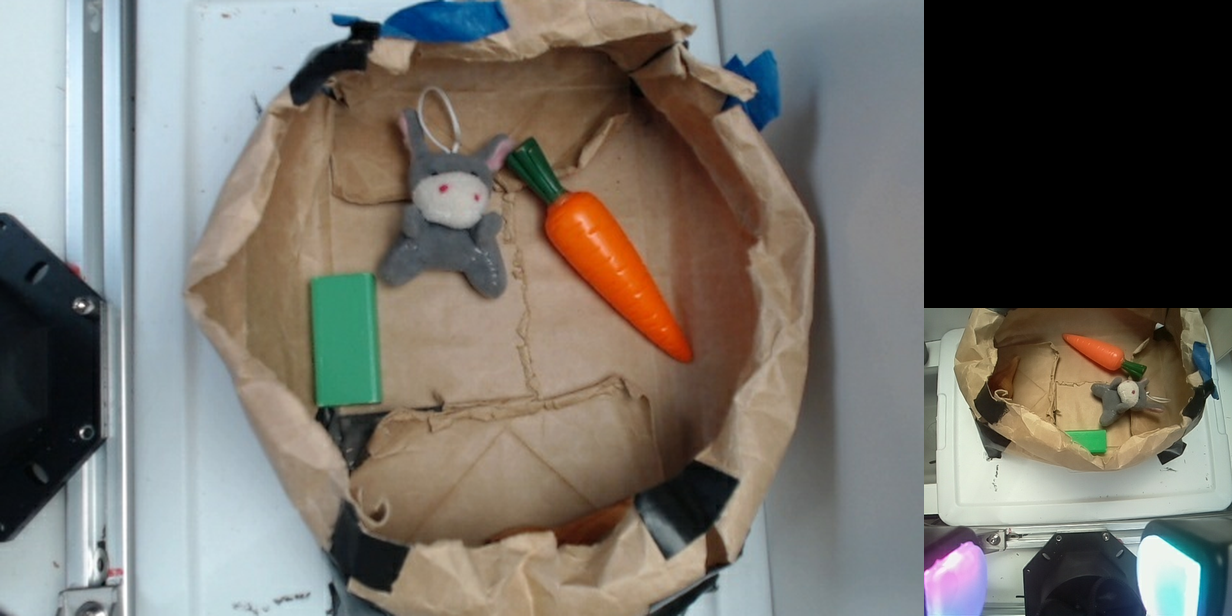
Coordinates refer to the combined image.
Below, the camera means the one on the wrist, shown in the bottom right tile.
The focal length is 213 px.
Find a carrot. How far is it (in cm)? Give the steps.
Location: (1095, 350)
Endpoints: (1098, 363), (1108, 343)
Span in pixels = √((1108 − 1098)² + (363 − 343)²) = 22 px
Real span ≈ 2.9 cm
Distance from the camera = focal length × real span ÷ span in pixels = 213 × 2.9 ÷ 22 = 28.1 cm
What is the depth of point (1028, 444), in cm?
18.4
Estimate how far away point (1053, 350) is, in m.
0.297
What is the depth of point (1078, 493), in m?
0.289
